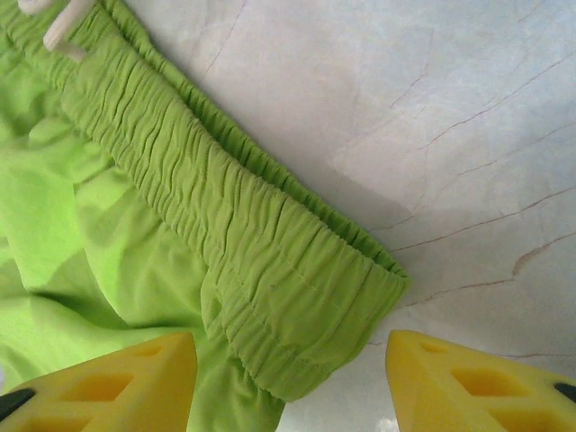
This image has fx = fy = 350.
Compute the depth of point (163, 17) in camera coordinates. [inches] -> Approximately 6.3 inches
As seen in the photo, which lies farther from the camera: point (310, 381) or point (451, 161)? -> Point (310, 381)
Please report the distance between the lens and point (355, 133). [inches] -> Approximately 4.4 inches
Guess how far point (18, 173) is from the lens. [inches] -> Approximately 7.7 inches
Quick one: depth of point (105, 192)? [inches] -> Approximately 6.7 inches
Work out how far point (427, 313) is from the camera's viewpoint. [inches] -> Approximately 4.2 inches
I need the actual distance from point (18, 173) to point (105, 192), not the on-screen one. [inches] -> Approximately 2.7 inches
